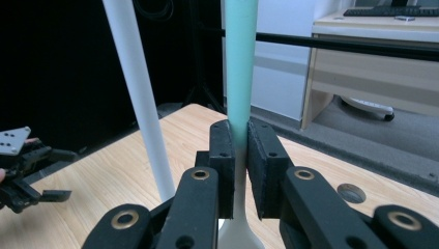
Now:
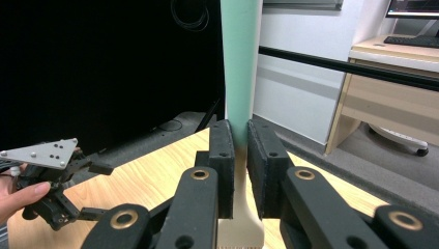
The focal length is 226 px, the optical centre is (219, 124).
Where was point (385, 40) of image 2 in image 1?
[345, 14]
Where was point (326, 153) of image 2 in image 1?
[302, 128]
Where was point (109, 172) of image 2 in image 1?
[72, 159]
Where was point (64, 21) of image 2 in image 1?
[19, 20]
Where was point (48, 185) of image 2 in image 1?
[2, 171]
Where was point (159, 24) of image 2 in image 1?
hidden
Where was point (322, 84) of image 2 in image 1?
[291, 62]
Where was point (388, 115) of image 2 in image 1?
[353, 85]
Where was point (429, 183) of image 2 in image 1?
[395, 144]
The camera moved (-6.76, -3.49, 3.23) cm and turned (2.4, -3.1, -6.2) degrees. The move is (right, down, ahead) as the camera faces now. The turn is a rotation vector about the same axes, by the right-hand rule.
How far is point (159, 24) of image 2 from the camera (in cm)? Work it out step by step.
Match in image 1: hidden, so can't triangulate
Depth by eye ~ 138.8 cm
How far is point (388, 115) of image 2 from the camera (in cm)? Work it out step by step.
Match in image 1: (353, 85)
Lens distortion: small
Without the rotation = (353, 85) rotated by (-2.4, 3.1, 6.2) degrees = (372, 109)
Shift in x = 372 - 388 = -16 px
Pixels from centre = 372 - 219 = 153 px
Depth = (focal length * move right - pixels from centre * move ahead) / shift = (226 * (-6.76) - 153 * 3.23) / (-16) = (-1527.76 - 494.19) / (-16) = -2021.95 / (-16) = 126.4 cm
